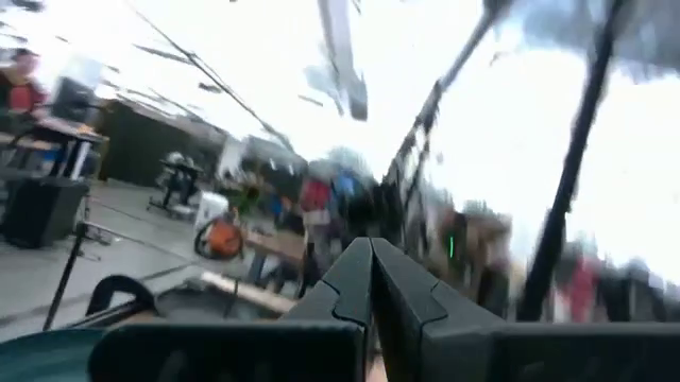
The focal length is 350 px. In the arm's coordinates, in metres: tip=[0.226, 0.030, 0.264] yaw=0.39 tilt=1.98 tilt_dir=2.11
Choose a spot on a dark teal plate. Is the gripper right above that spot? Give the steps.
Dark teal plate: pixel (46, 356)
Going straight down, the gripper lands: below the image
Error right in the image ≈ -0.259 m
Error up in the image ≈ 0.256 m
Image right, in the arm's axes = (cos(yaw), sin(yaw)) = (cos(0.39), sin(0.39)) = (0.925, 0.380)
Image up, in the arm's axes = (-sin(yaw), cos(yaw)) = (-0.380, 0.925)
Move = error right × image right + error up × image up = -0.259 × (0.925, 0.380) + 0.256 × (-0.380, 0.925) = (-0.337, 0.138) m
New position = tip + move = (0.226, 0.030) + (-0.337, 0.138) = (-0.111, 0.168) m
Length of the move = √((-0.337)² + 0.138²) = 0.364 m
Lined up (within 0.02 m)? 0.364 ≥ 0.02, so no
